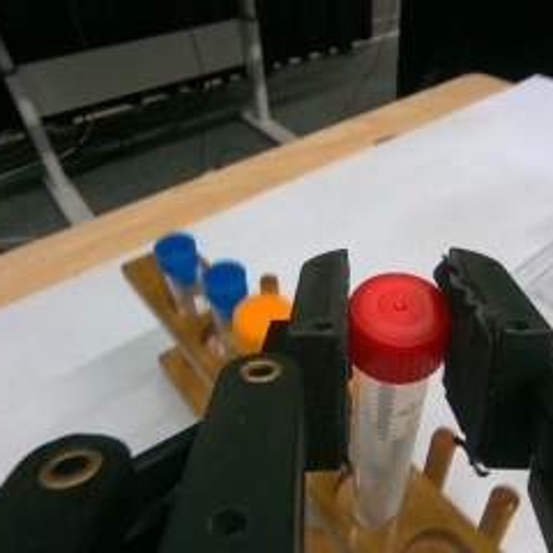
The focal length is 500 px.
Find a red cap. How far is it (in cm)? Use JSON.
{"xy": [399, 309], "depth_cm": 8.5}
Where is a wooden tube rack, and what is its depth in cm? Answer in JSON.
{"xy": [429, 528], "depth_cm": 15.4}
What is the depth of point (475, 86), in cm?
69.1
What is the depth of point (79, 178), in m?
1.666
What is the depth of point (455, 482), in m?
0.252
